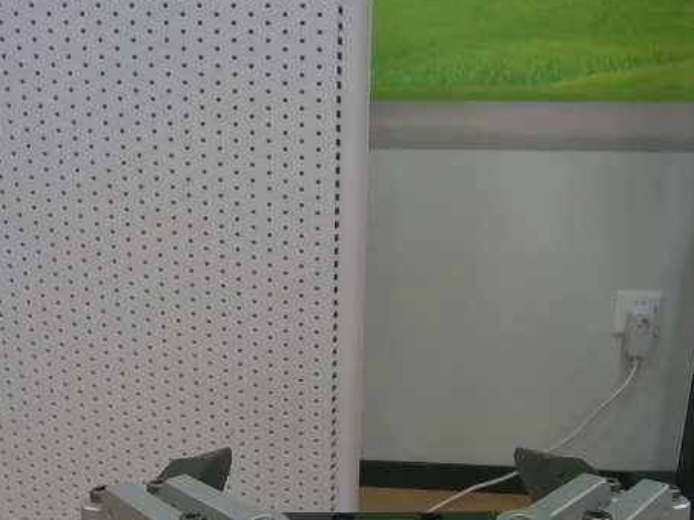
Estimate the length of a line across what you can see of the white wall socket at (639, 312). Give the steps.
True span ≈ 7.9 cm
Endpoints: (614, 312), (657, 312)
Apparent span = 657 - 614 = 43 px
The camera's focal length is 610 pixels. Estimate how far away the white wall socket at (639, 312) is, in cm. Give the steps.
Distance = focal length * true span / apparent span = 610 * 7.9 / 43 = 112.1 cm
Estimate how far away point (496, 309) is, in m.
1.18
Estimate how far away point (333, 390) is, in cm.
68.2
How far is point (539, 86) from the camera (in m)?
1.07
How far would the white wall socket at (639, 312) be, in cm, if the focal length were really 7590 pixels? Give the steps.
Distance = focal length * true span / apparent span = 7590 * 7.9 / 43 = 1394.4 cm
